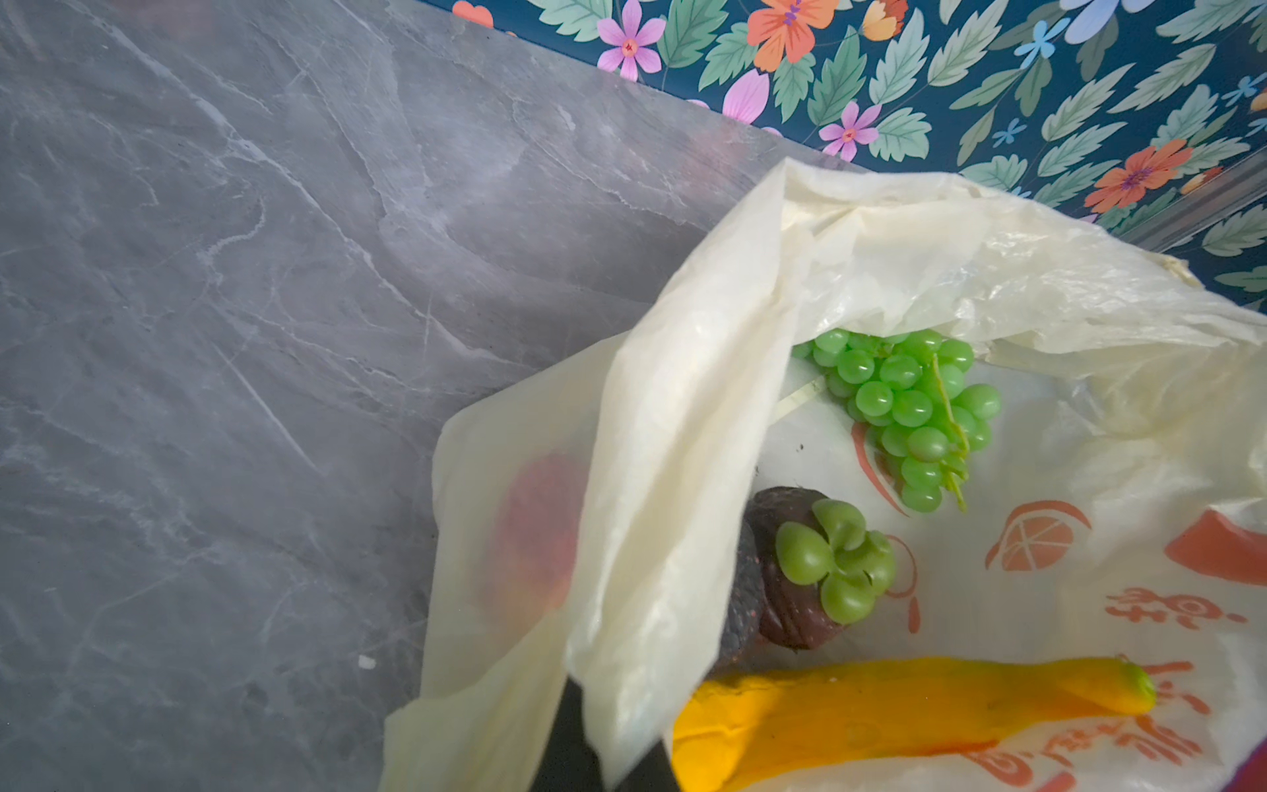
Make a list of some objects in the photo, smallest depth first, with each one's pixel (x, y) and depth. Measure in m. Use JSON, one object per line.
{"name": "green grape bunch", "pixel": [851, 565], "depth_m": 0.170}
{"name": "green grape bunch", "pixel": [926, 421], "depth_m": 0.242}

